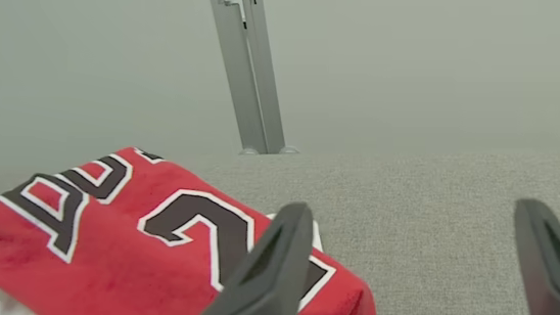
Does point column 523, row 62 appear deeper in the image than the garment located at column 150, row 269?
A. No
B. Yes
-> B
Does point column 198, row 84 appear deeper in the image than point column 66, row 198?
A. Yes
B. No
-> A
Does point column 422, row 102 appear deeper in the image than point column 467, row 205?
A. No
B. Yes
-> B
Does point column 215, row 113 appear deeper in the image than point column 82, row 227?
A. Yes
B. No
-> A
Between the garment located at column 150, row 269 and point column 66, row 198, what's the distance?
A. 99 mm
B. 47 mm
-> B
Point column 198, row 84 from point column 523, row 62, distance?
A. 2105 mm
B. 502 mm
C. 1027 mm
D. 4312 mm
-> B
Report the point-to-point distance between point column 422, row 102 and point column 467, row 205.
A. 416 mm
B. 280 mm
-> A
